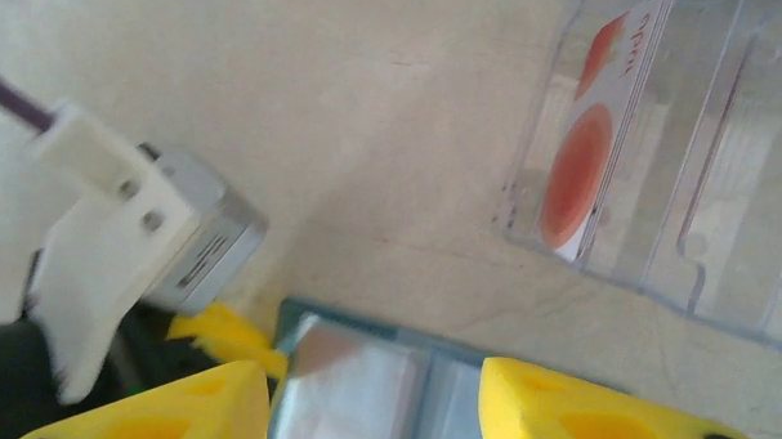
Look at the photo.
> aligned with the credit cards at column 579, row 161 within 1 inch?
no
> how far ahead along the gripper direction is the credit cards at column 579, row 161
~3.9 inches
